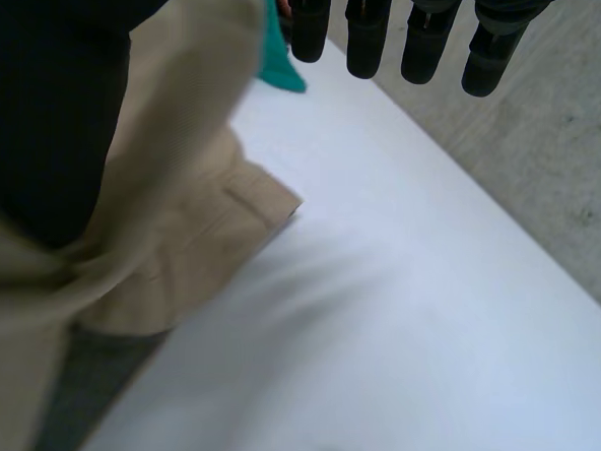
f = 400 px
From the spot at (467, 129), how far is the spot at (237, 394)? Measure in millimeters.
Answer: about 580 millimeters
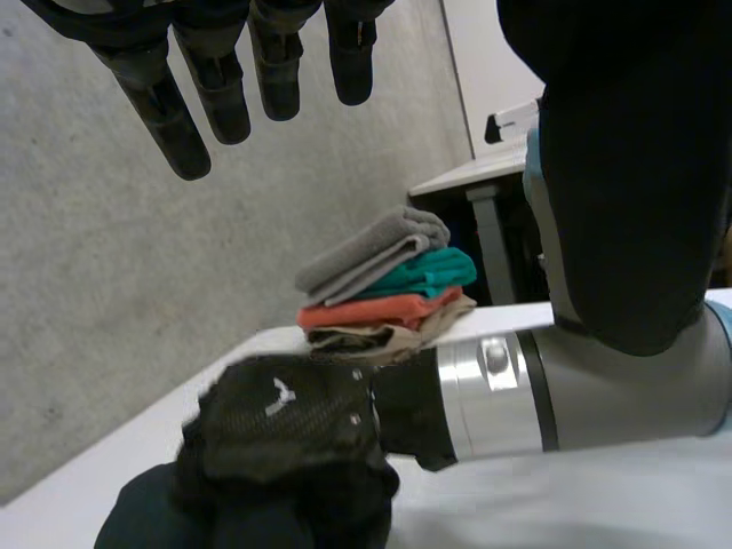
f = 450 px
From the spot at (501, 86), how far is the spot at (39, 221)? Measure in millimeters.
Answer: about 2278 millimeters
